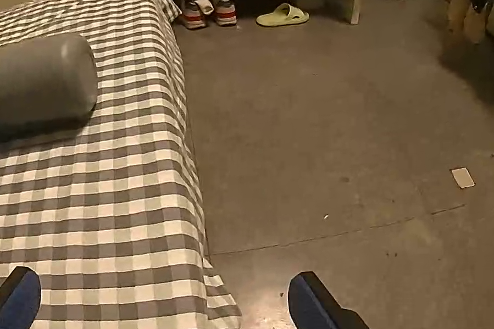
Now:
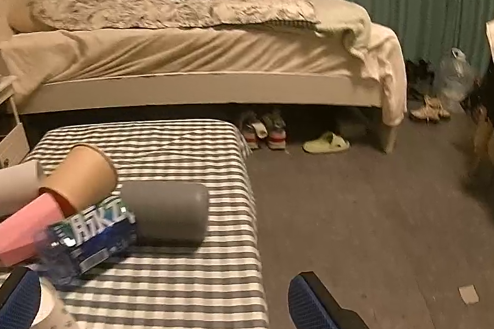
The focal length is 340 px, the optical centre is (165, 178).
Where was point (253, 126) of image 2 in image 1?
[196, 2]
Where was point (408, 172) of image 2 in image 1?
[377, 44]
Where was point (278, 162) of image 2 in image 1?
[229, 39]
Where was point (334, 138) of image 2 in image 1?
[291, 9]
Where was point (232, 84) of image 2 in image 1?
out of view
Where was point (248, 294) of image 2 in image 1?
[158, 190]
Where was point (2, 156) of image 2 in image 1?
out of view
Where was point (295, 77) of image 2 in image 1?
out of view
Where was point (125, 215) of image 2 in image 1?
out of view
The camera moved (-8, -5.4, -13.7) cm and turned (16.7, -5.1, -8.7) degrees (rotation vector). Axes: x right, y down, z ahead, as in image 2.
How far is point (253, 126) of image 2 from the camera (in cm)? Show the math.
Match in image 1: (196, 2)
Lens distortion: too large to triangulate
Depth by eye ≈ 152.4 cm
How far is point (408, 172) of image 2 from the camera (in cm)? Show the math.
Match in image 1: (377, 44)
Lens distortion: too large to triangulate
Depth by eye ≈ 130.6 cm
